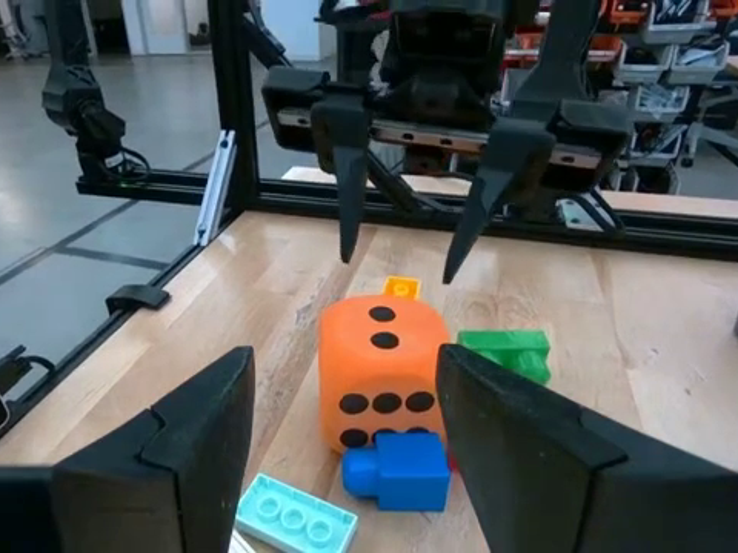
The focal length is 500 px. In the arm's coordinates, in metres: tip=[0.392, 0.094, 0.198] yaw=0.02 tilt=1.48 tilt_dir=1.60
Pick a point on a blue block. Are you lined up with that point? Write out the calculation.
Blue block: pixel (295, 521)
Spot straight below the gripper: below the picture
Gap right in the picture ≈ -0.019 m
Gap up in the picture ≈ 0.096 m
Picture right, in the arm's axes = (cos(yaw), sin(yaw)) = (cos(0.02), sin(0.02)) = (1.000, 0.020)
Picture up, in the arm's axes = (-sin(yaw), cos(yaw)) = (-0.020, 1.000)
Move = gap right × picture right + gap up × picture up = -0.019 × (1.000, 0.020) + 0.096 × (-0.020, 1.000) = (-0.021, 0.096) m
Goal = tip + move = (0.392, 0.094) + (-0.021, 0.096) = (0.371, 0.190) m
Distance to move = √((-0.021)² + 0.096²) = 0.098 m
Lined up (within 0.02 m)? 0.098 ≥ 0.02, so no
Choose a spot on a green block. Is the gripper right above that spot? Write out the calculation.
Green block: pixel (517, 347)
Spot straight below the gripper: below the picture
Gap right in the picture ≈ 0.142 m
Gap up in the picture ≈ 0.209 m
Picture right, in the arm's axes = (cos(yaw), sin(yaw)) = (cos(0.02), sin(0.02)) = (1.000, 0.020)
Picture up, in the arm's axes = (-sin(yaw), cos(yaw)) = (-0.020, 1.000)
Move = gap right × picture right + gap up × picture up = 0.142 × (1.000, 0.020) + 0.209 × (-0.020, 1.000) = (0.138, 0.212) m
Goal = tip + move = (0.392, 0.094) + (0.138, 0.212) = (0.530, 0.306) m
Distance to move = √(0.138² + 0.212²) = 0.253 m
Lined up (within 0.02 m)? 0.253 ≥ 0.02, so no
